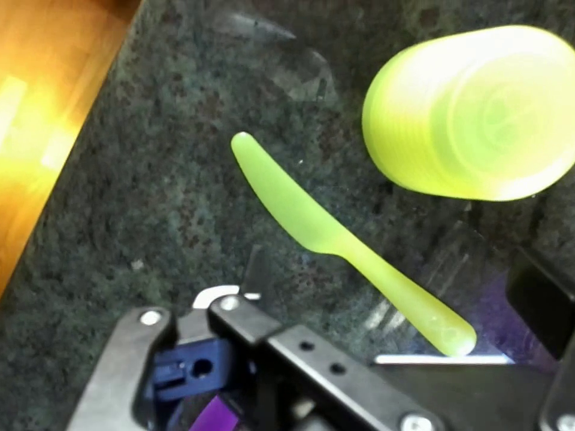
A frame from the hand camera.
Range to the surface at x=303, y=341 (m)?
It's roughly 0.092m from the lens.
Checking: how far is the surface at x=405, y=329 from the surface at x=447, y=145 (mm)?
Somewhere around 134mm.
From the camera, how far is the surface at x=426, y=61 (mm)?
It's about 163mm away.
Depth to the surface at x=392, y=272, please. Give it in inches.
Looks like 9.2in.
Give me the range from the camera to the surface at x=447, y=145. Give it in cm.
About 14.3cm from the camera.
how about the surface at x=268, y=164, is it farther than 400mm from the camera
no
